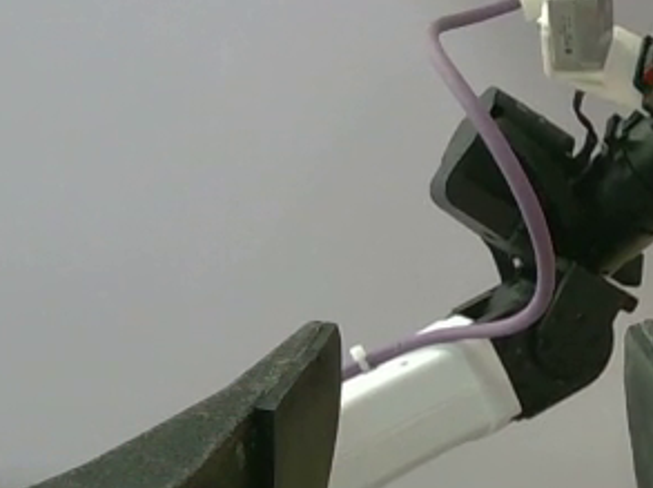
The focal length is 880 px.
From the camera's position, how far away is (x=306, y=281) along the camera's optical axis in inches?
30.92

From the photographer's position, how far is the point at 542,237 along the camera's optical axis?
430 millimetres

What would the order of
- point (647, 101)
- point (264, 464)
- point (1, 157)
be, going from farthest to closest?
point (1, 157) > point (647, 101) > point (264, 464)

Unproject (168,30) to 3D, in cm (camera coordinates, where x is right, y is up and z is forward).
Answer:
(-13.1, 18.2, 78.0)

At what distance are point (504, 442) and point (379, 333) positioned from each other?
153 mm

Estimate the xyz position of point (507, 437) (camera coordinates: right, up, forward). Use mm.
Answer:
(165, -178, 788)

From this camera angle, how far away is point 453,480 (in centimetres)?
78.3

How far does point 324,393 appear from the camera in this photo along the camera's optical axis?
0.441 feet

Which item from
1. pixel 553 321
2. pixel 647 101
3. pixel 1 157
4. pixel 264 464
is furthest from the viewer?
pixel 1 157

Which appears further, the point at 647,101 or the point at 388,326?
the point at 388,326

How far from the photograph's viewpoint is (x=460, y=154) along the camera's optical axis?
0.442m

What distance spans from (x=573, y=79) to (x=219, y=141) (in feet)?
1.409

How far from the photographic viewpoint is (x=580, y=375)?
0.436 meters

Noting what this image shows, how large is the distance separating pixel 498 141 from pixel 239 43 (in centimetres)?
41.0

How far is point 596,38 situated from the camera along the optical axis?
15.28 inches

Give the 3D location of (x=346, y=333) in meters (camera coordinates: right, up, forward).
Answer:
(0.019, -0.079, 0.787)

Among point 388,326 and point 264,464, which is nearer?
point 264,464

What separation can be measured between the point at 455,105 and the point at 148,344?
0.341 metres

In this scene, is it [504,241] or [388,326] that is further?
[388,326]

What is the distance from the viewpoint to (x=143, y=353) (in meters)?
0.775

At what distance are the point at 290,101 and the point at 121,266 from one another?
0.200 m

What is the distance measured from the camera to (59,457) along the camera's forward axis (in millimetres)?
769

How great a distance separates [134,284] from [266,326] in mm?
114
